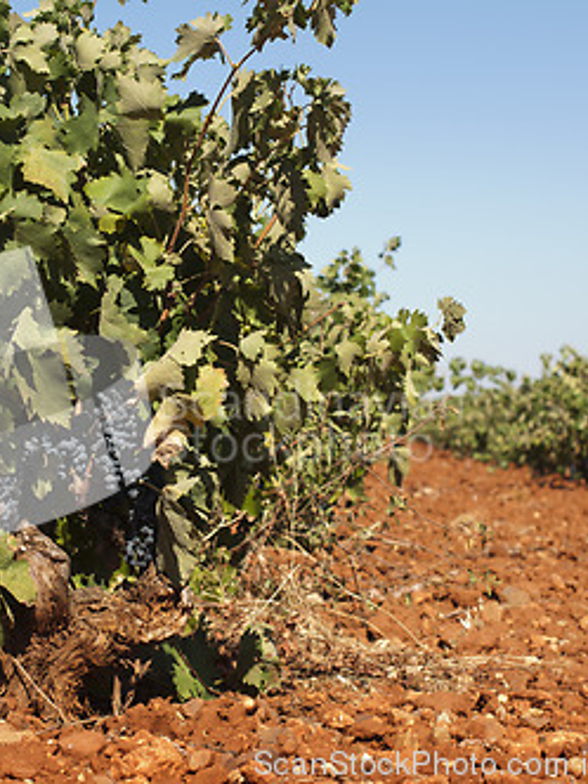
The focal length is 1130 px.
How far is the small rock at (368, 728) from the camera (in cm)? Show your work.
Opposite edges: (348, 729), (388, 729)
True size ~ 11.9 cm
Size in the image = 388 - 348 = 40 px
Depth = focal length * true size / size in the image = 1130 * 11.9 / 40 = 336.2 cm
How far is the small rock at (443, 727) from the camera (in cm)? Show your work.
Opposite edges: (442, 711), (441, 743)
True size ~ 9.6 cm
Size in the image = sqrt((442 - 441)**2 + (743 - 711)**2) = 32 px
Depth = focal length * true size / size in the image = 1130 * 9.6 / 32 = 339.0 cm
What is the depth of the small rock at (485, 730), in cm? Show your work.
Opposite edges: (467, 730), (505, 730)
True size ~ 11.2 cm
Size in the image = 505 - 467 = 38 px
Depth = focal length * true size / size in the image = 1130 * 11.2 / 38 = 333.1 cm
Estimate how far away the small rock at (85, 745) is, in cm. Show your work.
Opposite edges: (59, 745), (106, 742)
True size ~ 13.6 cm
Size in the image = sqrt((106 - 59)**2 + (745 - 742)**2) = 47 px
Depth = focal length * true size / size in the image = 1130 * 13.6 / 47 = 327.0 cm
